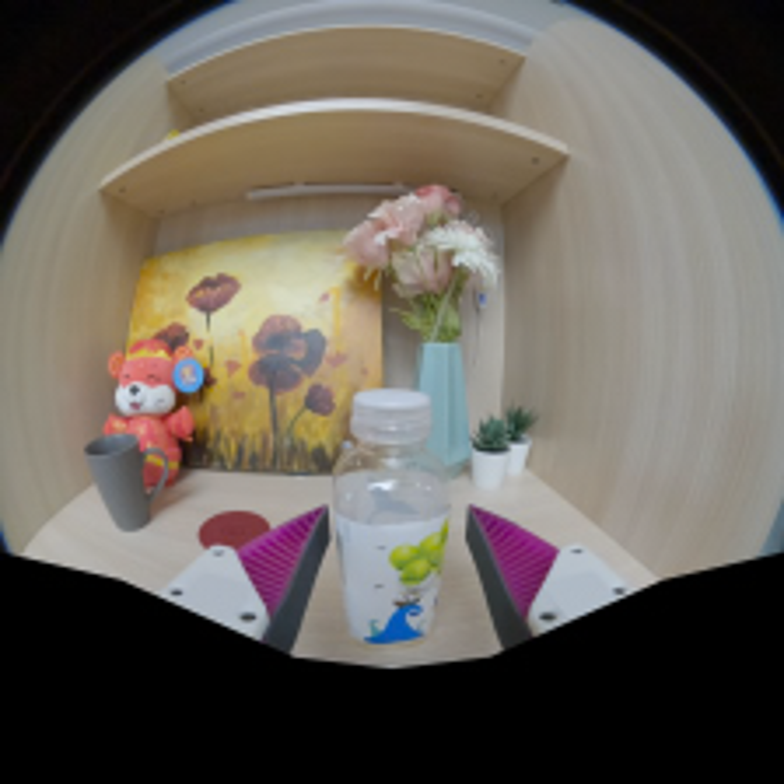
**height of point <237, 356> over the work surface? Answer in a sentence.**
Relative to the work surface, the height of point <237, 356> is 186 millimeters.

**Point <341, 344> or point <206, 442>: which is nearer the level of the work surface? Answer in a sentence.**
The one that's lower is point <206, 442>.

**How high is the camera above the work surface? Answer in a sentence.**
The lens's height over the work surface is 208 millimeters.

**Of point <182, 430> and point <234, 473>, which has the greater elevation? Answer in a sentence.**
The one that's higher is point <182, 430>.

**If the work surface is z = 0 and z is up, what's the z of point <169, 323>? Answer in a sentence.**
Point <169, 323> is 252 millimeters above the work surface.

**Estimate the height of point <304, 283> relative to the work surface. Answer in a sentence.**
Relative to the work surface, the height of point <304, 283> is 301 millimeters.

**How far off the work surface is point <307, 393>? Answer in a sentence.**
Relative to the work surface, the height of point <307, 393> is 128 millimeters.

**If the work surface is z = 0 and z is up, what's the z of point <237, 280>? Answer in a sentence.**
Relative to the work surface, the height of point <237, 280> is 315 millimeters.

